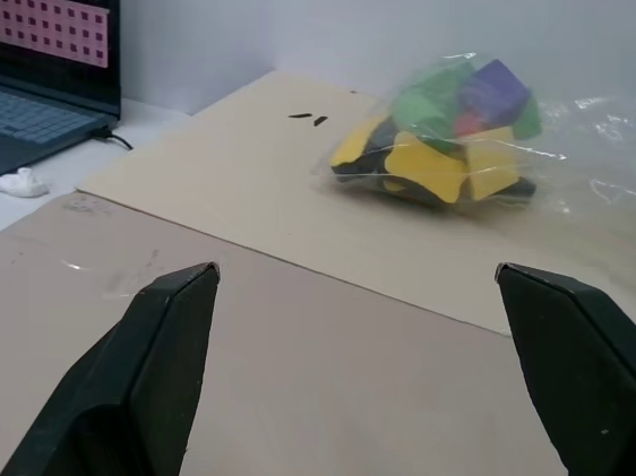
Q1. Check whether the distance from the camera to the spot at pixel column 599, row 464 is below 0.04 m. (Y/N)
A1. N.

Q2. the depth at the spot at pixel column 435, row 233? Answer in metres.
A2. About 0.356 m.

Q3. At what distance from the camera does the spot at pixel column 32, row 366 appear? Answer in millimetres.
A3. About 201 mm.

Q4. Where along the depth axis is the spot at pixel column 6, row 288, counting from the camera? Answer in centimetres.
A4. About 23.6 cm.

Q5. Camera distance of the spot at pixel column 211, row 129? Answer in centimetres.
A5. About 44.5 cm.

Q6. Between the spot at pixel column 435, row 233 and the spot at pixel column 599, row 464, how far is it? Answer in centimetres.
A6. About 29.6 cm.

